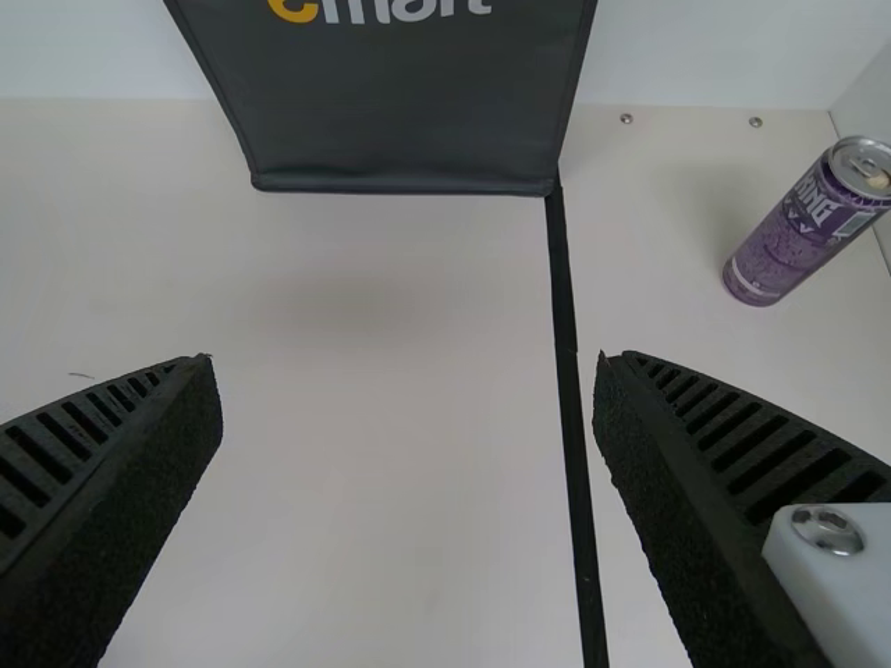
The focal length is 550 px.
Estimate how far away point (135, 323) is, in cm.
47.7
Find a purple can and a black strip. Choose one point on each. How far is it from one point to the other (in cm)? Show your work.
Purple can: pixel (842, 194), depth ≈ 36.3 cm
Black strip: pixel (592, 622), depth ≈ 38.3 cm
Difference in the image plane ≈ 34.0 cm
Depth difference = 38.3 - 36.3 = 2.0 cm
Straight-line distance = sqrt(difference in the image plane^2 + depth difference^2) = sqrt(34.0^2 + 2.0^2) = 34.1 cm
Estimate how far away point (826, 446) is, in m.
0.077
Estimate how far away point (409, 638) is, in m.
0.378
